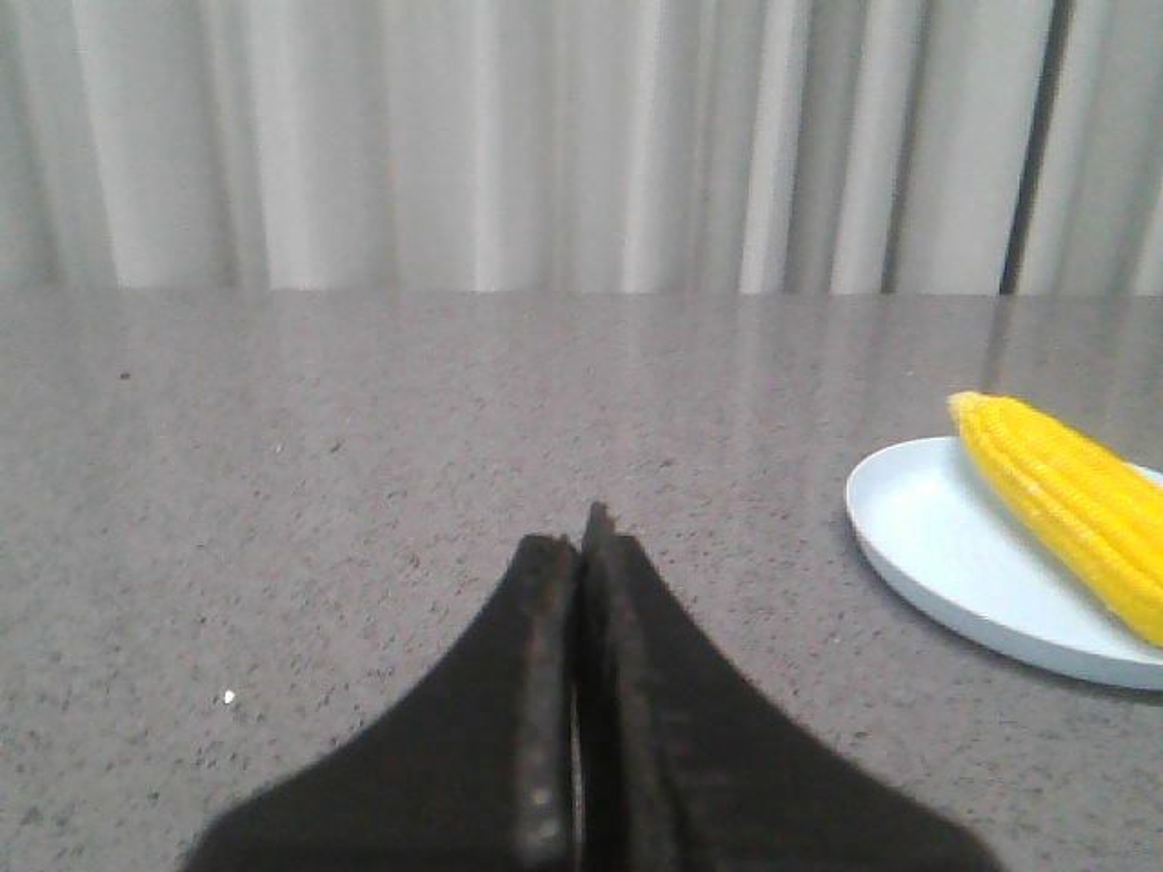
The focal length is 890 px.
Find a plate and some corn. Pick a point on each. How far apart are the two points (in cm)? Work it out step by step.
Plate: at (938, 536), depth ≈ 41.5 cm
Corn: at (1083, 500), depth ≈ 37.7 cm
Difference in the image plane ≈ 5.0 cm
Depth difference = 41.5 - 37.7 = 3.8 cm
Total distance = √(difference in the image plane² + depth difference²) = √(5.0² + 3.8²) = 6.3 cm
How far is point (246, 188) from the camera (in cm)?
75.1
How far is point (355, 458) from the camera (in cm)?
47.8
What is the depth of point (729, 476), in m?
0.47
